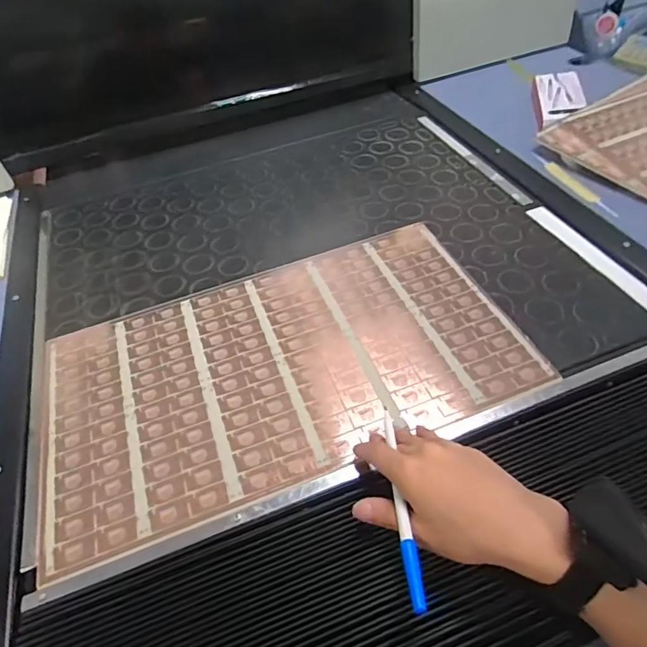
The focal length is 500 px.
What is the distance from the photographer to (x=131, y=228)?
2.533 ft

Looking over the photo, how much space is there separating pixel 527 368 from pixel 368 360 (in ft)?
0.541

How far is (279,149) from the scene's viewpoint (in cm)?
89.0

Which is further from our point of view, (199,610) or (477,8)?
(477,8)

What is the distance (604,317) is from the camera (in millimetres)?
549

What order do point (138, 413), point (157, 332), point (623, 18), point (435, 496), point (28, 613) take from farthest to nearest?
1. point (623, 18)
2. point (157, 332)
3. point (138, 413)
4. point (28, 613)
5. point (435, 496)

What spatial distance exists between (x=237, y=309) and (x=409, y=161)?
1.339 ft

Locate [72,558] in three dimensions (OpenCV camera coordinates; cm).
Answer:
(-21.8, 20.4, 43.2)

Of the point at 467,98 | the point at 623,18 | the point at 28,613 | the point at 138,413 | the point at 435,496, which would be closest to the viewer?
the point at 435,496

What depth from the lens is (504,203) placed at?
70.3 cm

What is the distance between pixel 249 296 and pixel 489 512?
15.60 inches

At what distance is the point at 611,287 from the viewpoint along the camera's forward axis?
0.587m

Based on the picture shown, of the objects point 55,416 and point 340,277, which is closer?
point 55,416

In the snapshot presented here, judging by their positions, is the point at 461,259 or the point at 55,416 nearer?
the point at 55,416

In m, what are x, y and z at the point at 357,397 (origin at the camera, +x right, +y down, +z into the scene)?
(0.036, 0.077, 0.517)

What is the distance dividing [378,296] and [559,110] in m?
0.496

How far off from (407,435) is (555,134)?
0.567m

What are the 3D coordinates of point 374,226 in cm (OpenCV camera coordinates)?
(7.3, -13.9, 71.4)

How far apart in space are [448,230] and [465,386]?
0.264 m

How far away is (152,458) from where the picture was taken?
48.9 cm

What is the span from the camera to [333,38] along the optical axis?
4.756 ft

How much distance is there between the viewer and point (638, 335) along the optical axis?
53.2 centimetres

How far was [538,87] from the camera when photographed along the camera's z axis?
872 millimetres
